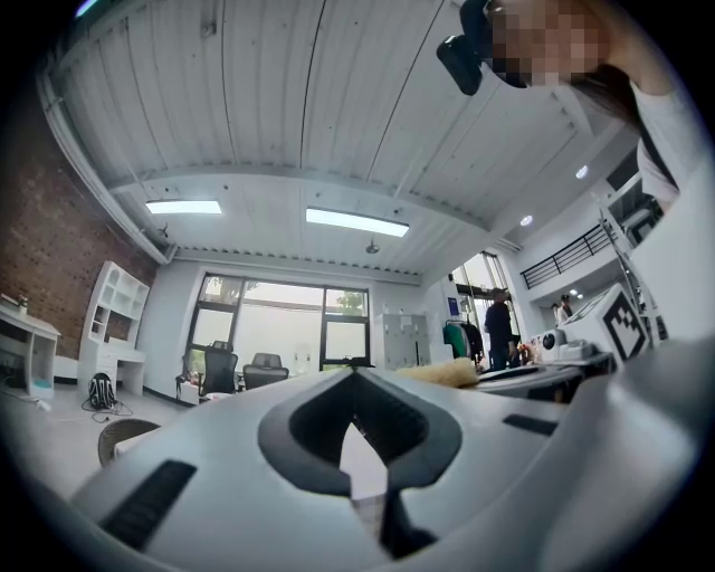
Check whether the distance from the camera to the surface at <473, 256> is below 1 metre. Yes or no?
No.
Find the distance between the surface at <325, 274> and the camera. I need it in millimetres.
Estimated at 3272 millimetres.
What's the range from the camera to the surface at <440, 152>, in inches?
51.5 inches, roughly.
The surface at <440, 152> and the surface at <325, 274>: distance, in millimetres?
My estimate is 2666 millimetres.
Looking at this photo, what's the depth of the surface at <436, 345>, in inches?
Estimated at 106.8 inches.
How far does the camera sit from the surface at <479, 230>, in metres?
Looks like 2.030 metres.
